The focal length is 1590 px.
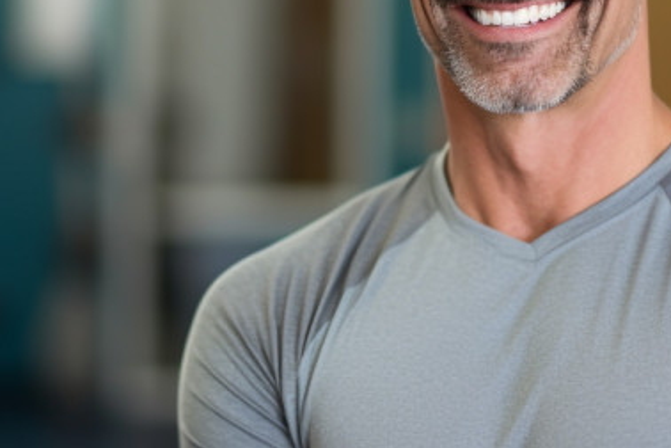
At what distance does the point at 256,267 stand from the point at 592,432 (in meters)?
0.35

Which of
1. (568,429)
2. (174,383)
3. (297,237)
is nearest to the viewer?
(568,429)

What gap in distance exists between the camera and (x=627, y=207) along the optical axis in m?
1.30

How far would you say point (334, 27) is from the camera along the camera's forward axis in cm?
618

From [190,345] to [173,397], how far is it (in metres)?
4.94

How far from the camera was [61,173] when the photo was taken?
6.34 meters

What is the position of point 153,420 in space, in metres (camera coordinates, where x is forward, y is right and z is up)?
(6.03, -0.68, -0.73)

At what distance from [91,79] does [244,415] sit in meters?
5.08

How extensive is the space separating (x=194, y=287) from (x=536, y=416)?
512 centimetres

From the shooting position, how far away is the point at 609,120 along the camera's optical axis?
1312 mm

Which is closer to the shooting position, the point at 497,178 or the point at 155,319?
the point at 497,178

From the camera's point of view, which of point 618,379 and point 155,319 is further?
point 155,319

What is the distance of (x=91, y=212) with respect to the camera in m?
6.31

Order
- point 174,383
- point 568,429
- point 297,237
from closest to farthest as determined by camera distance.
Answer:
point 568,429 → point 297,237 → point 174,383

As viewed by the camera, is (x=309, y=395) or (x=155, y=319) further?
(x=155, y=319)

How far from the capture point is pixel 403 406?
4.14 feet

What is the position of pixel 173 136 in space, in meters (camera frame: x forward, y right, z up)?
(6.25, -0.64, 0.35)

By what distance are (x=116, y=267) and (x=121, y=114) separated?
0.61 metres

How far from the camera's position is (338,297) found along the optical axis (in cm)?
134

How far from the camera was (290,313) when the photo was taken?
1.34 meters

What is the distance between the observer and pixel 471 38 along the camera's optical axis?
4.18ft

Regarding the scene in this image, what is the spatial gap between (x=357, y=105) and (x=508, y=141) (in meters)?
4.93

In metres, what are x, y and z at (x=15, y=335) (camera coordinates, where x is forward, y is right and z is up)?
(6.40, -1.28, -0.44)
